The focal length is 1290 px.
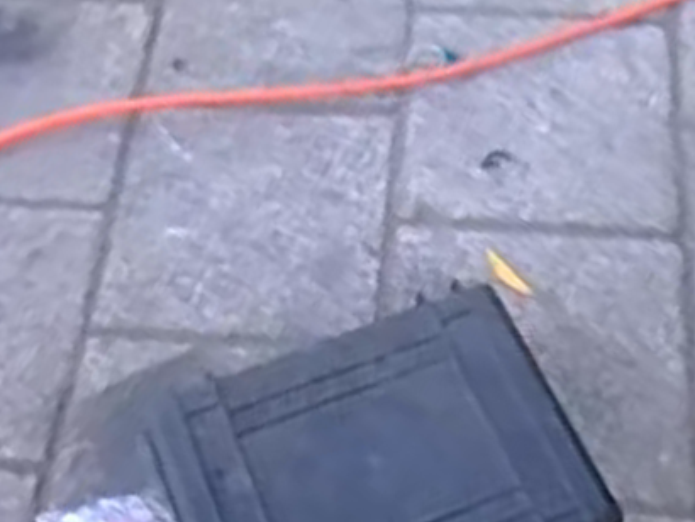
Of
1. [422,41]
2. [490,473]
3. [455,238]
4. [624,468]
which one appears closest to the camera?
[490,473]

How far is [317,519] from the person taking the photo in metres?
0.849

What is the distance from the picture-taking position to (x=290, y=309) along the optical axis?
1.072 m

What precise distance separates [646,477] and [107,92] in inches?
23.13

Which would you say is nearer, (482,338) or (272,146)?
(482,338)

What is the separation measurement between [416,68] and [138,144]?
0.268 m

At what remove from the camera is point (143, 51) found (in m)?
1.217

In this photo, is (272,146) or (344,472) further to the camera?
(272,146)

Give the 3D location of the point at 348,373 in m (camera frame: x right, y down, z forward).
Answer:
(0.000, 0.078, 0.901)

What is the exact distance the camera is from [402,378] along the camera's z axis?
898 mm

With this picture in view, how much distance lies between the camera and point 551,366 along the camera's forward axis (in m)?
1.041

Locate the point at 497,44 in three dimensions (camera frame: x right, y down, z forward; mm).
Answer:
(141, -204, 1223)

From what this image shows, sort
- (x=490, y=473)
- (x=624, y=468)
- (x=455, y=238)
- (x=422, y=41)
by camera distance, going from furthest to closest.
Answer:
(x=422, y=41)
(x=455, y=238)
(x=624, y=468)
(x=490, y=473)

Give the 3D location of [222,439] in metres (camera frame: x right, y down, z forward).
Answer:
(-0.085, 0.121, 0.876)

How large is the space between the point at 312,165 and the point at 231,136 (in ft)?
0.273

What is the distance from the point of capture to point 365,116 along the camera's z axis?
118.1 centimetres

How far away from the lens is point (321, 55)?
122.7 centimetres

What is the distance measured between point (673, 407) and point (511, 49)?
382 millimetres

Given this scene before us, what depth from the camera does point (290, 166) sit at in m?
1.153

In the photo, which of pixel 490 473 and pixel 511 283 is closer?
pixel 490 473

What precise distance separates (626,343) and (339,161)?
0.296 meters

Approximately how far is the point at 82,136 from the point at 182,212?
125 millimetres

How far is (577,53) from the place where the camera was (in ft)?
3.995
